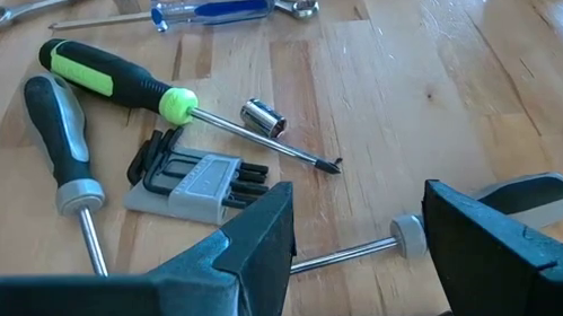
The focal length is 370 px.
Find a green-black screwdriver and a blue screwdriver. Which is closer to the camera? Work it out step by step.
Green-black screwdriver: at (117, 77), depth ≈ 22.7 cm
Blue screwdriver: at (213, 8), depth ≈ 28.9 cm
Depths: 22.7 < 28.9
Answer: green-black screwdriver
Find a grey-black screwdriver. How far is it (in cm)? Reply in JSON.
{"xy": [61, 145], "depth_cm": 20.1}
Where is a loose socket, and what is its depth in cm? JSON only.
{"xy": [261, 115], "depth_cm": 22.7}
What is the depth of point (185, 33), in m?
0.292
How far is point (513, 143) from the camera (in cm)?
23.9
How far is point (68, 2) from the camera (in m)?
0.310
